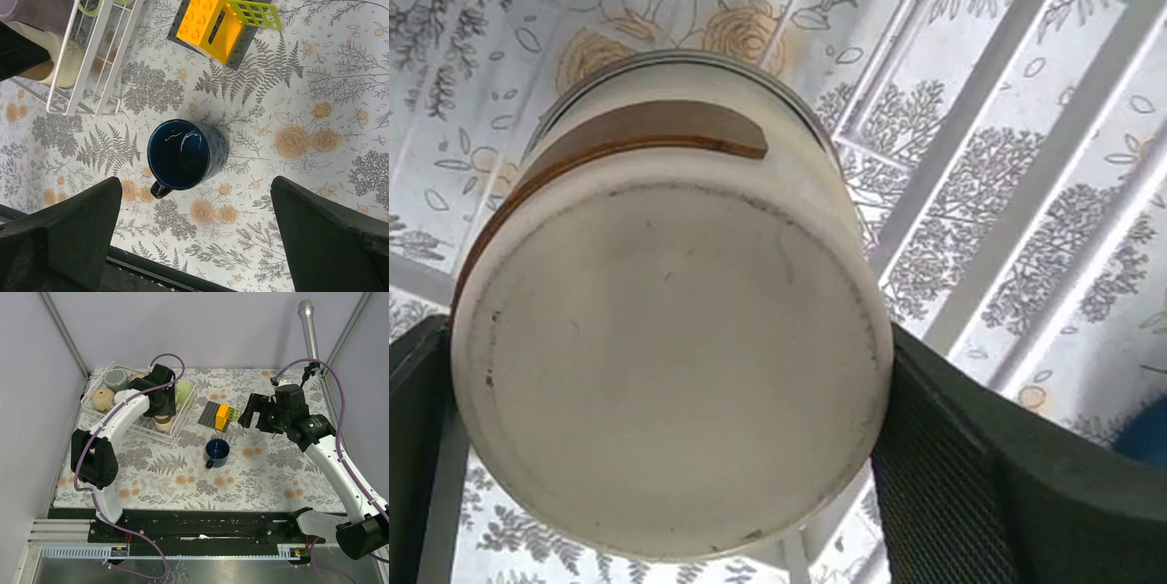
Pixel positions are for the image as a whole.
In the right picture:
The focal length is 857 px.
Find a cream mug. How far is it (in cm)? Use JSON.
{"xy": [673, 328], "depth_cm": 11.8}
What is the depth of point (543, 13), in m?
0.267
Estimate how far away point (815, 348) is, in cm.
11.9
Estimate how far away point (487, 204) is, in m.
0.287
